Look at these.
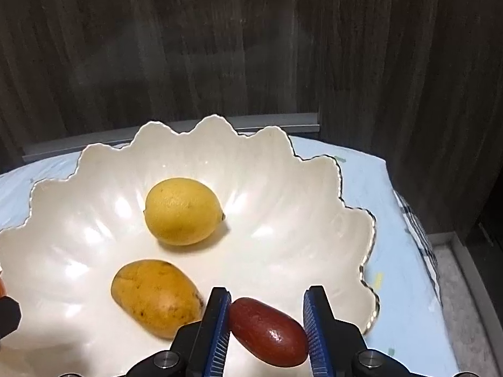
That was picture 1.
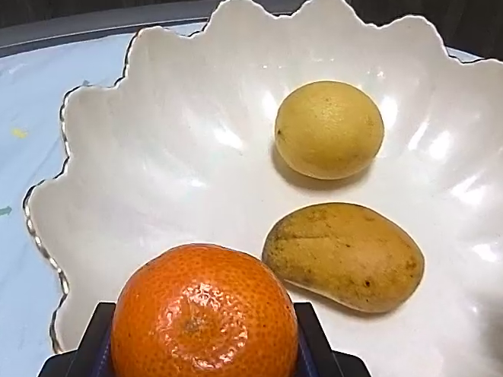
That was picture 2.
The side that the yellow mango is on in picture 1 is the left.
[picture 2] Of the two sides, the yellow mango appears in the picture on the right.
